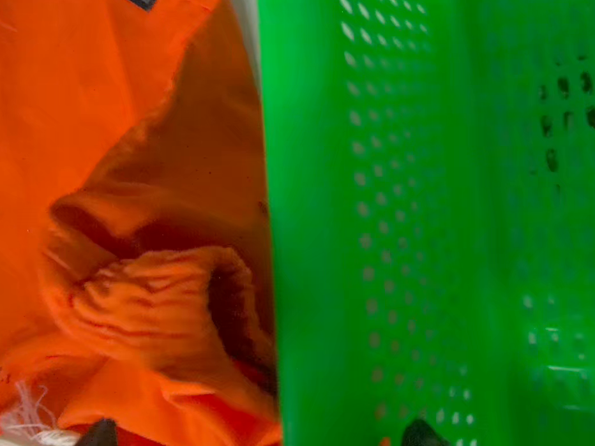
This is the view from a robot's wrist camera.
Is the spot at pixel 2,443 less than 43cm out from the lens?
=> Yes
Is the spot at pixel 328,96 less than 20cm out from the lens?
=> Yes
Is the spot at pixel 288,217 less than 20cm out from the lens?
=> Yes
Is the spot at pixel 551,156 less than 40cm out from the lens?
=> Yes
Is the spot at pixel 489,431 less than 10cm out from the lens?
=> No
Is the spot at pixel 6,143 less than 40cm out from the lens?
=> Yes
